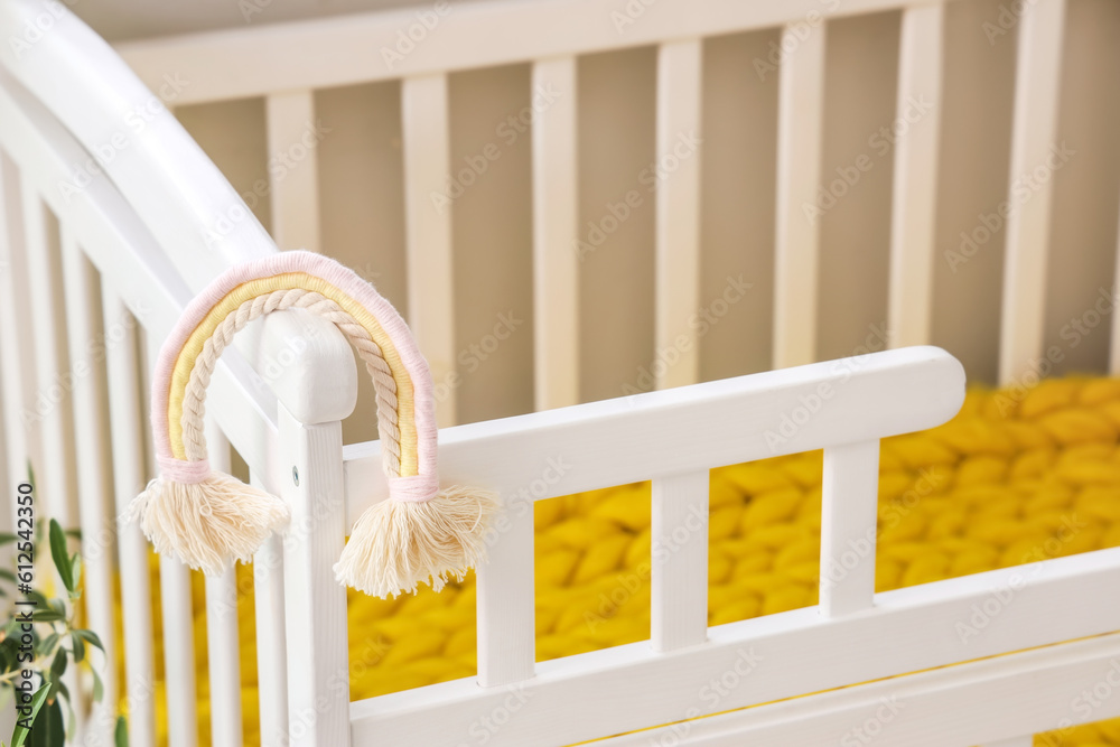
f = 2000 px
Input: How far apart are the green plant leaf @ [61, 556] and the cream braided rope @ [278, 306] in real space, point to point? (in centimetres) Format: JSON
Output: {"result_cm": 46}
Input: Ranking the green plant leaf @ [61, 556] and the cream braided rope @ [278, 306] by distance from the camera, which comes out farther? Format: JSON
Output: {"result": "green plant leaf"}
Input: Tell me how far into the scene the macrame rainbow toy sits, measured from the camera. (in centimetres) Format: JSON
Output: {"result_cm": 117}
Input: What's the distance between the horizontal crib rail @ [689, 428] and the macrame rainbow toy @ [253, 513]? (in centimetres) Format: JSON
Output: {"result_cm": 27}
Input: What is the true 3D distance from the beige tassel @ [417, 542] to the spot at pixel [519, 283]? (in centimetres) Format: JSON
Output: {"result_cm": 108}
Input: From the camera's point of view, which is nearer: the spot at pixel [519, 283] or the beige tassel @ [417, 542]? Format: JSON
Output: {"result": "beige tassel @ [417, 542]"}
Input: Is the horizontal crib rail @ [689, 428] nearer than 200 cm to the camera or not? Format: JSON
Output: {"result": true}
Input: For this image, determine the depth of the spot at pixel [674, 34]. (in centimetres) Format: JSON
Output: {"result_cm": 200}
